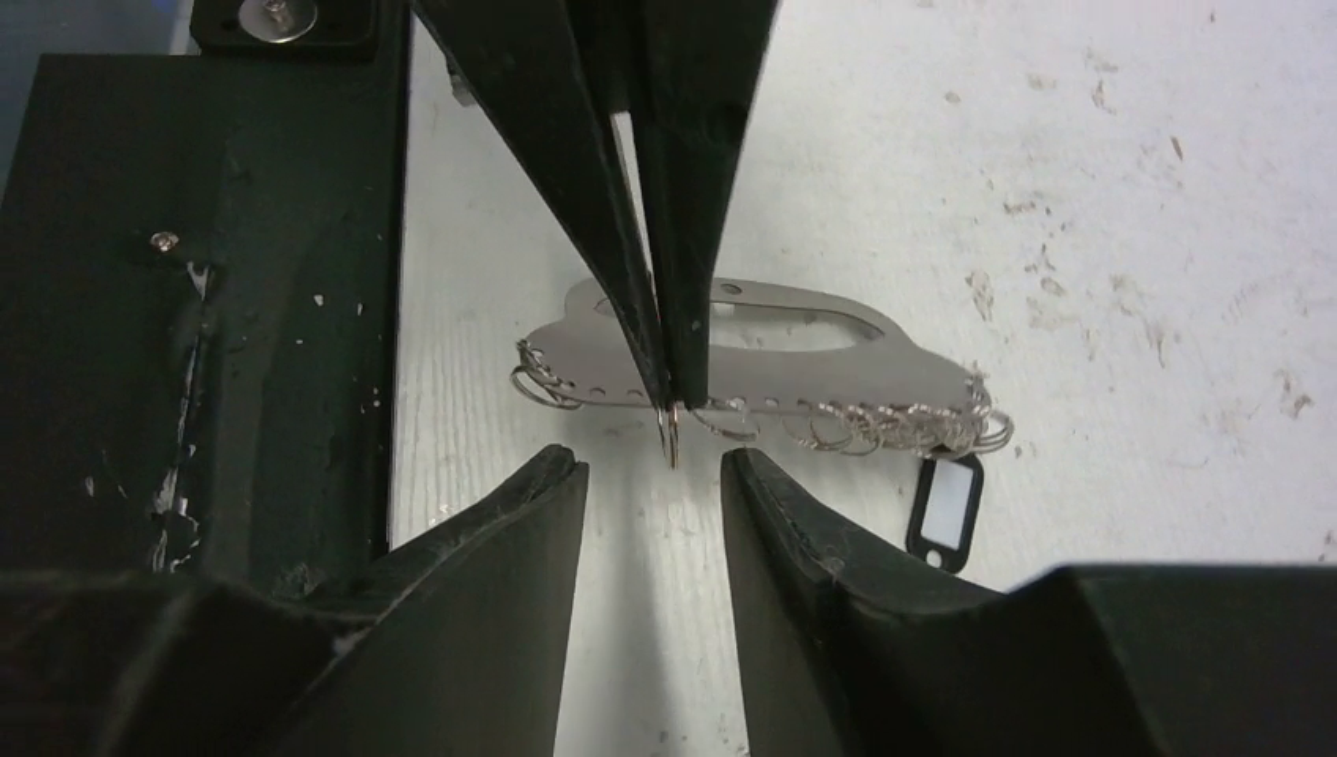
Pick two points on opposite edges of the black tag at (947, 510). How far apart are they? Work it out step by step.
True size ≈ 2.3 cm
Opposite edges: (914, 504), (976, 516)
Size in pixels = sqrt((976 - 914)^2 + (516 - 504)^2) = 63 px
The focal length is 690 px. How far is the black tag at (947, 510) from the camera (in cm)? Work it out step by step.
Depth = focal length * true size / size in pixels = 690 * 2.3 / 63 = 25.2 cm
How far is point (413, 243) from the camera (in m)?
0.256
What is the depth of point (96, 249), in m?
0.239
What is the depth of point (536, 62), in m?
0.105
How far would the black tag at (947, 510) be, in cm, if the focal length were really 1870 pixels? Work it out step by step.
Depth = focal length * true size / size in pixels = 1870 * 2.3 / 63 = 68.3 cm
